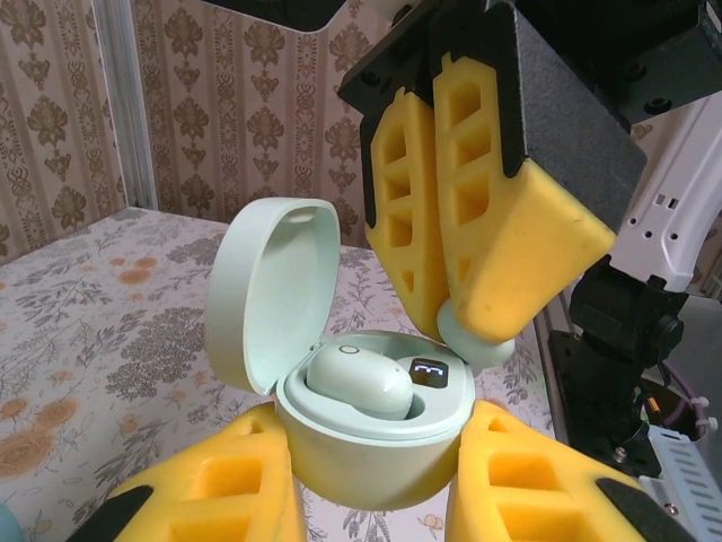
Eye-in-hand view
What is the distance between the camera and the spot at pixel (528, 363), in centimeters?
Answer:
50.4 cm
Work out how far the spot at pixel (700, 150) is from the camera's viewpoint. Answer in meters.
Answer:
0.341 m
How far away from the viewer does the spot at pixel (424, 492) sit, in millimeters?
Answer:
61 mm
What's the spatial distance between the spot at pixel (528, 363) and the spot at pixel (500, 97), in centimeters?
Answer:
46.3 cm
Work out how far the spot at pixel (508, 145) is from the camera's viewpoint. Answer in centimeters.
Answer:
9.0 cm
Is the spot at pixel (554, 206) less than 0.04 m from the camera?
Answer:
no
